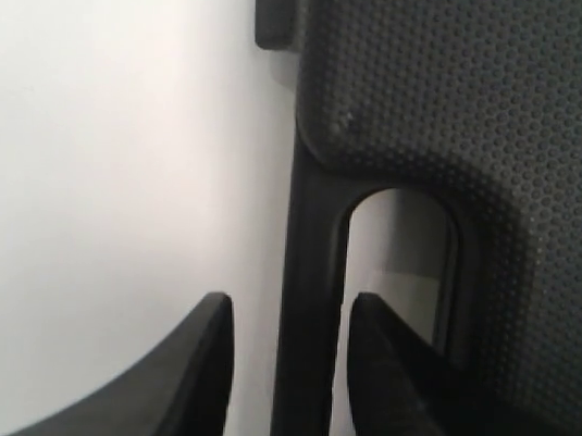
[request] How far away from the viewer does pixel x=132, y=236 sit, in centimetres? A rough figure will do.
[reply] 17 centimetres.
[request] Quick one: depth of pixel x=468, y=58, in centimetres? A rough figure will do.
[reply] 10 centimetres.
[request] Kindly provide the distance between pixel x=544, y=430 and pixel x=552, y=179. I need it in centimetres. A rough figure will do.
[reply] 5 centimetres.
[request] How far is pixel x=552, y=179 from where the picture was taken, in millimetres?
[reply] 97 millimetres.
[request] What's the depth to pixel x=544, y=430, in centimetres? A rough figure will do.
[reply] 7 centimetres.
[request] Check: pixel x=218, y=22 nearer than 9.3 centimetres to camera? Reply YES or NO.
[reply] NO.
